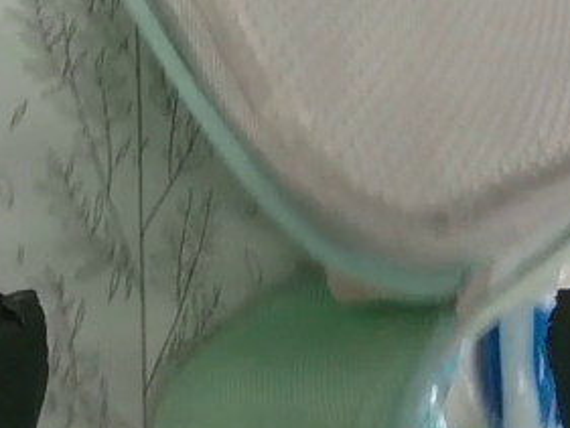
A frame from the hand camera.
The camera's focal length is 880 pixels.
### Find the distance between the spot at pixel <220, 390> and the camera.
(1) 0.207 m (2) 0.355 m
1

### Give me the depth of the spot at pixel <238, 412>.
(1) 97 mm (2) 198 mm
2

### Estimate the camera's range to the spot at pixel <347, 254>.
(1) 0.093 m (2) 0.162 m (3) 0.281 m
2

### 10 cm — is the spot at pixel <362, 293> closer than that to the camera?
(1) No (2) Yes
1

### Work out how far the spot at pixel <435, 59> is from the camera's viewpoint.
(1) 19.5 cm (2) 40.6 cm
1

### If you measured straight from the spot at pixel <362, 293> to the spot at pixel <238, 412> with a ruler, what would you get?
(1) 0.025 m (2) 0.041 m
2

